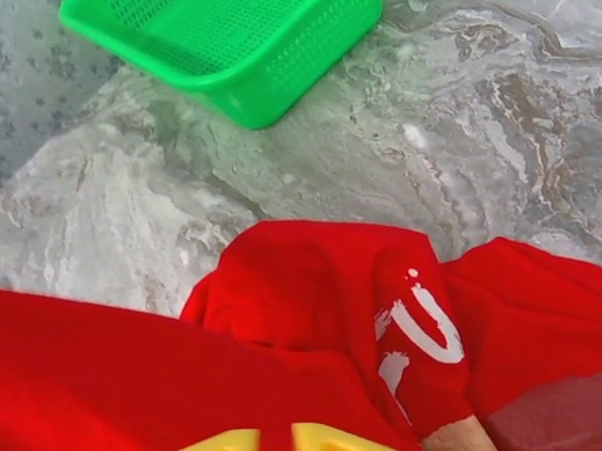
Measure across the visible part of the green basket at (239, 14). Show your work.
Real span ≈ 33.8 cm
Opposite edges: (68, 27), (372, 27)
Span in the image = 372 - 68 = 304 px
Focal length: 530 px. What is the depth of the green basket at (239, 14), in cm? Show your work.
Depth = focal length × real span / span in the image = 530 × 33.8 / 304 = 58.9 cm
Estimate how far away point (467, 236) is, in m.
0.376
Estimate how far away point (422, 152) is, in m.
0.432
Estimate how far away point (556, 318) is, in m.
0.290
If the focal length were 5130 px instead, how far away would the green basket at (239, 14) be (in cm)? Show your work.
Depth = focal length × real span / span in the image = 5130 × 33.8 / 304 = 570.4 cm
